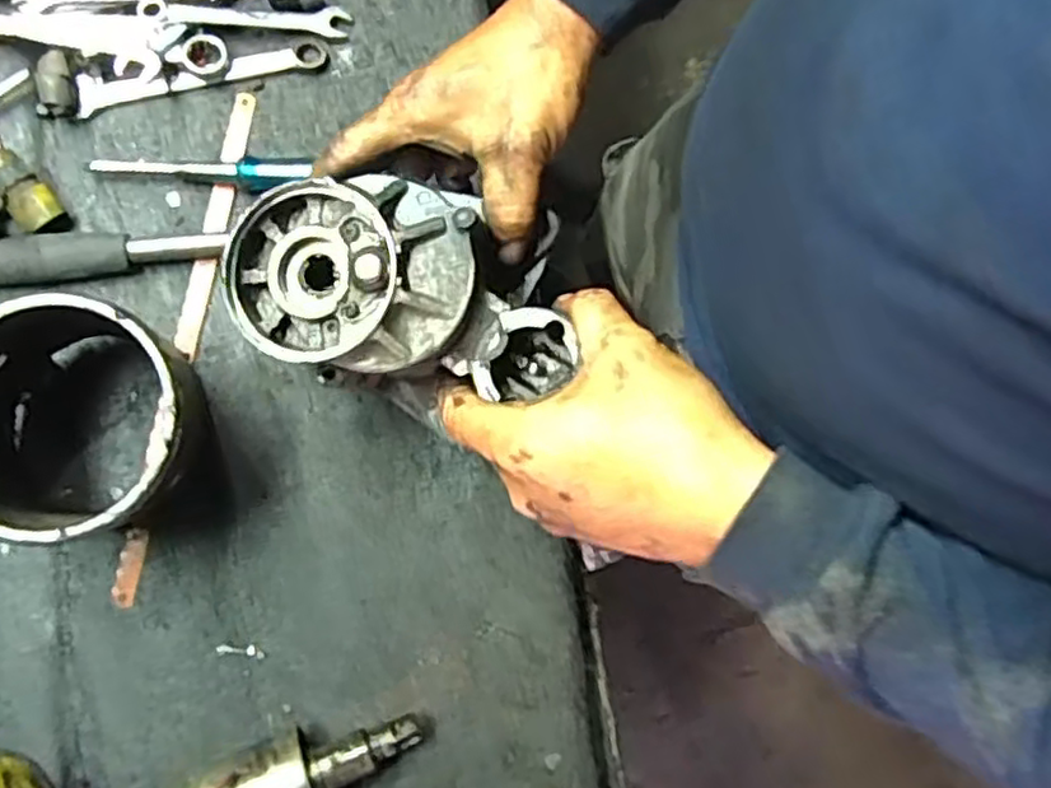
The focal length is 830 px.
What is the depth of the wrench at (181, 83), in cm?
51.9
